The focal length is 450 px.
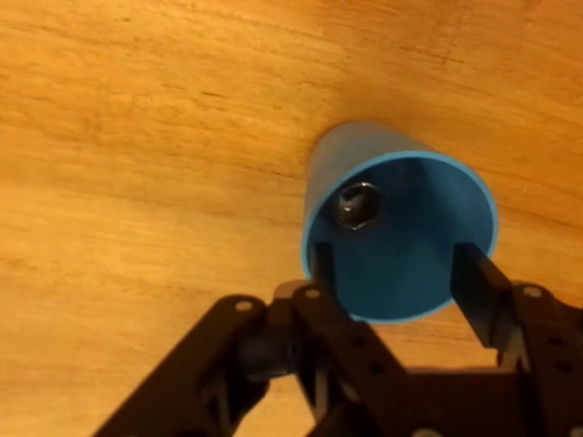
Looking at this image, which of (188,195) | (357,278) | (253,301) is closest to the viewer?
(253,301)

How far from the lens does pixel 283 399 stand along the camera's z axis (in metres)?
0.326

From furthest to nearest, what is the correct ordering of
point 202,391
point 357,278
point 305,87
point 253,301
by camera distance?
1. point 305,87
2. point 357,278
3. point 253,301
4. point 202,391

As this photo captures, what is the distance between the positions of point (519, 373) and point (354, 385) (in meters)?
0.040

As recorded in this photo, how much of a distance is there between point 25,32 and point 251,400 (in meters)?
0.188

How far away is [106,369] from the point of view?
29.8cm

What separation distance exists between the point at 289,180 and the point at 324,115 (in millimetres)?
40

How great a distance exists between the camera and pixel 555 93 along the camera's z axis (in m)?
0.228

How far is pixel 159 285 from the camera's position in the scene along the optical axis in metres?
0.270

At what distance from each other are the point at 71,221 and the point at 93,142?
0.048 metres

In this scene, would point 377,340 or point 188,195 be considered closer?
point 377,340

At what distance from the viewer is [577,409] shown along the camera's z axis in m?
0.071

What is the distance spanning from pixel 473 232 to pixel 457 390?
9.6cm

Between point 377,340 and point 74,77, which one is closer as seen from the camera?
point 377,340

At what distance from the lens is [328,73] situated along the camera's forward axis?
0.217 metres

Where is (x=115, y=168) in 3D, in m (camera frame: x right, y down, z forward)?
(-0.089, -0.026, 0.234)

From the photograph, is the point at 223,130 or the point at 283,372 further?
the point at 223,130

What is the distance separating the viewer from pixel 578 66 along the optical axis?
221 millimetres

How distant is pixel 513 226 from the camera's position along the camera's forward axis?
0.869 ft

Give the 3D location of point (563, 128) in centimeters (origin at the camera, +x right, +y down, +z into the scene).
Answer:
(15.0, -5.0, 23.6)

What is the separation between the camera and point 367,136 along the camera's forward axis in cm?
18.7

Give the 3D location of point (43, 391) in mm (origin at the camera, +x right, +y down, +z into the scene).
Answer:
(-163, 114, 304)

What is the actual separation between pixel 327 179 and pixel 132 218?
0.436 feet
